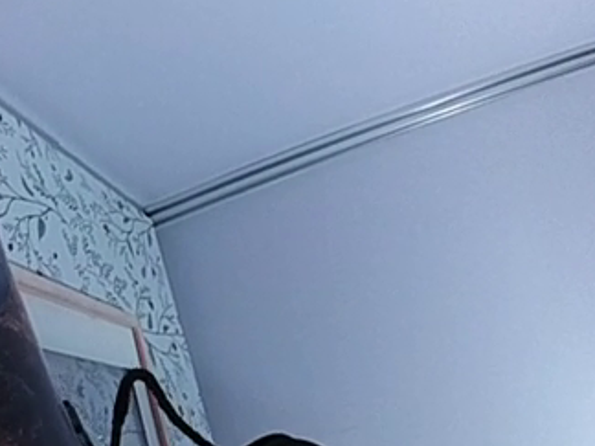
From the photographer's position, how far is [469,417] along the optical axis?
87.8 cm

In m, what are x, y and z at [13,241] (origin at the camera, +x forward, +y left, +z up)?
(0.519, 0.252, -0.013)

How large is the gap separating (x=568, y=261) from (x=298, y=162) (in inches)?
18.03

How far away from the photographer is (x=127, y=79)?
0.68 m

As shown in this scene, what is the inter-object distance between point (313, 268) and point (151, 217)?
28.1 cm

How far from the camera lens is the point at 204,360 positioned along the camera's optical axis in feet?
3.14

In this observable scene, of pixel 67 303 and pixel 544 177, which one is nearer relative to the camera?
pixel 67 303

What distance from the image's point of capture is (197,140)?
2.871 ft

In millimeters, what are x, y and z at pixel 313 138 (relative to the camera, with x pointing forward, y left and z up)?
(1000, -26, 135)

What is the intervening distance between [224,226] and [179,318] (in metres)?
0.17

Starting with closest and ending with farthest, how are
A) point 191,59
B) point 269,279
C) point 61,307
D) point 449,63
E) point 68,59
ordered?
point 61,307 → point 68,59 → point 191,59 → point 449,63 → point 269,279

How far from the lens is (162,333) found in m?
0.84

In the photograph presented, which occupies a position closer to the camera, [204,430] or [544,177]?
[204,430]

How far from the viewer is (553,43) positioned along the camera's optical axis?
3.109 ft

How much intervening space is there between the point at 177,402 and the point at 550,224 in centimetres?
62.5

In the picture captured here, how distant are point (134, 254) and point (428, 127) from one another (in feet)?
1.69

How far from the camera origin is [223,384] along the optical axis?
0.94m

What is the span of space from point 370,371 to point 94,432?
0.49m

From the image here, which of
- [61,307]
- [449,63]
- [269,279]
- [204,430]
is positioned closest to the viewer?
[61,307]

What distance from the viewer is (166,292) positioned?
91.7 centimetres

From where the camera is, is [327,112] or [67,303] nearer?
[67,303]

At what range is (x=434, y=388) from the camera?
89.8 centimetres

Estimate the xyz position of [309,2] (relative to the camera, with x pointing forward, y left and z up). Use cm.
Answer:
(67.9, -1.8, 24.8)
